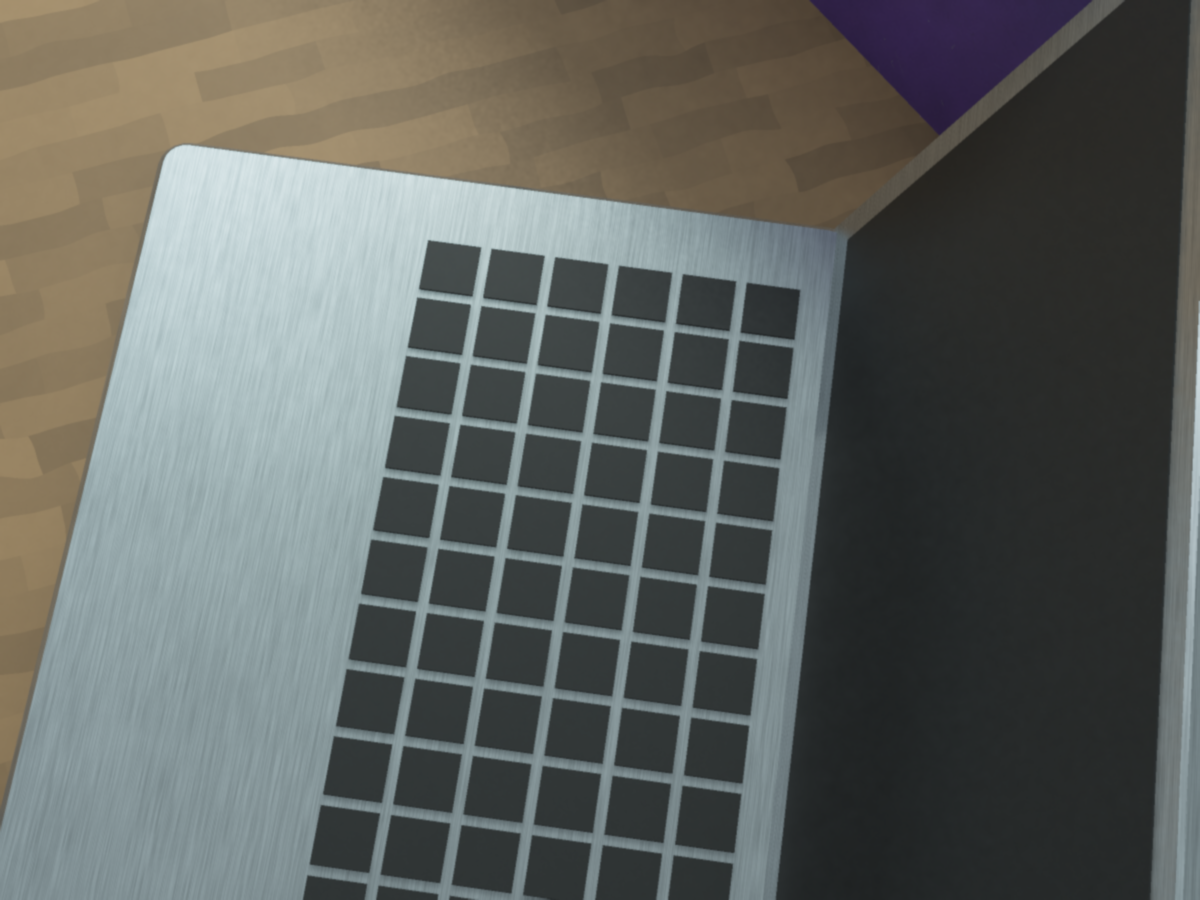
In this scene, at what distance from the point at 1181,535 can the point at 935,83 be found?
0.263 metres

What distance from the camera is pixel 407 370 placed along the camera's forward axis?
639mm

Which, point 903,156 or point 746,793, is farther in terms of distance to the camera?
point 903,156

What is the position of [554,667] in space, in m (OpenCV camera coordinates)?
(-0.012, 0.060, 0.607)

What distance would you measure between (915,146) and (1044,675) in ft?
0.832

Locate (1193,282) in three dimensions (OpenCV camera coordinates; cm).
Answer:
(12.3, -3.5, 46.0)

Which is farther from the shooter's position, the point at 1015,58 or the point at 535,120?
the point at 535,120

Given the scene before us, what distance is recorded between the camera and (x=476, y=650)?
60.8 centimetres

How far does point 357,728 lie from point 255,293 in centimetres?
13.5

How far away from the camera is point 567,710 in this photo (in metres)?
0.602

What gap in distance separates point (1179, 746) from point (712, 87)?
32.8 cm

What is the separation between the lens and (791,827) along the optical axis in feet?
1.896

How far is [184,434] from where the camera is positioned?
24.84 inches

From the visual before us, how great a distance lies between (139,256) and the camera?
65.2 cm

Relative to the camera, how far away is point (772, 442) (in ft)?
2.075

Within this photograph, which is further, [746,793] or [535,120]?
[535,120]

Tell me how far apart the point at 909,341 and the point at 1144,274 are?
0.376 ft

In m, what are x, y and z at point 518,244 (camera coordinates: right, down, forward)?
(-0.024, -0.061, 0.656)

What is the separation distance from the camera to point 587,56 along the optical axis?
0.695 metres

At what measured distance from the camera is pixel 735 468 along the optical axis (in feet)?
2.065

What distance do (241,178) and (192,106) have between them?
39 mm
